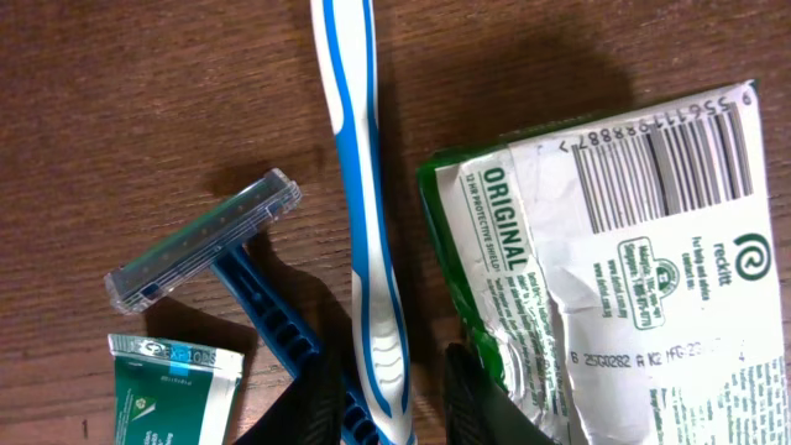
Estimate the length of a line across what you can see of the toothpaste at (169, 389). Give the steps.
Physical size: about 3.1 cm
Edge pixels: (116, 389), (236, 389)
Size in the image = 236 - 116 = 120 px
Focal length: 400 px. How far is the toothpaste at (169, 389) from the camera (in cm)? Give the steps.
Distance = focal length * physical size / size in the image = 400 * 3.1 / 120 = 10.3 cm
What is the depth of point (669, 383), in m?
0.063
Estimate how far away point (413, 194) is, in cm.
9.8
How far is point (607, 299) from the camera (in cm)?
6.3
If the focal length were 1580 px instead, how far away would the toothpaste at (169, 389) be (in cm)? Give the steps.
Distance = focal length * physical size / size in the image = 1580 * 3.1 / 120 = 40.8 cm
